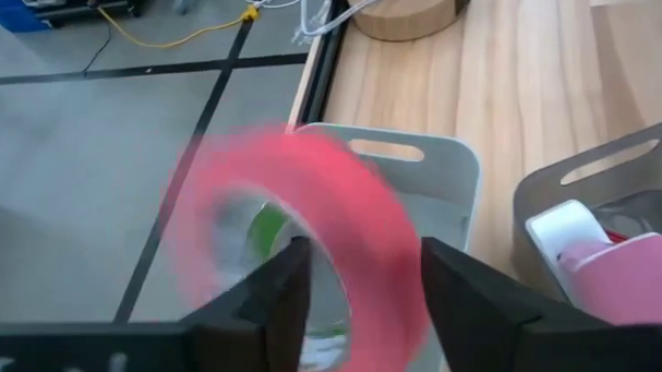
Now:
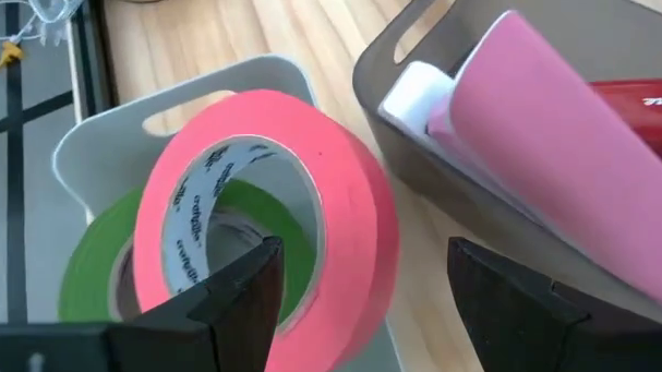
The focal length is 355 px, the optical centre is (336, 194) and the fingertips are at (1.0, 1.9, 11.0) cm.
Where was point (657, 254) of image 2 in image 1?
out of view
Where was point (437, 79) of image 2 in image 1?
[585, 220]
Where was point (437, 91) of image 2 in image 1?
[582, 229]
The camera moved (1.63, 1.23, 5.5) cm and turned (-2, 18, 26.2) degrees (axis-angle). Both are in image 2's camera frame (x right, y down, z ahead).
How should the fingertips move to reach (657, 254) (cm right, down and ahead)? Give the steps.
Same point in image 1: out of view, so can't triangulate
Depth by eye ≈ 10.8 cm
Right of the camera ≈ 9.9 cm
Down from the camera ≈ 1.9 cm
From the fingertips = (right, down, depth) − fingertips = (9.9, 1.9, 10.8) − (1.0, 1.9, 11.0) = (8.9, 0.0, -0.2) cm
Would the fingertips close on that exact spot? no
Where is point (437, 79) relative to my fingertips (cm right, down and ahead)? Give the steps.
Same point in image 1: (585, 220)
Lens distortion: small
Corrected for the turn = (585, 220) rotated by (2, -18, -26.2) degrees = (434, 131)
Shift in y = 131 − 79 = 52 px
Pixels from centre = 131 − 194 = -63 px
Depth = (focal length × move down − pixels from centre × move ahead) / shift = (355 × 1.23 − (-63) × 5.5) / 52 = (436.65 − (-346.5)) / 52 = 783.15 / 52 = 15.1 cm
Right of the camera = (x − centre x) × depth / focal length = (437 − 336) × 15.1 / 355 = 4.3 cm
Down from the camera = (y − centre y) × depth / focal length = (79 − 194) × 15.1 / 355 = -4.9 cm
From the fingertips = (right, down, depth) − fingertips = (4.3, -4.9, 15.1) − (1.0, 1.9, 11.0) = (3.3, -6.8, 4.1) cm
Would the fingertips close on that exact spot? no
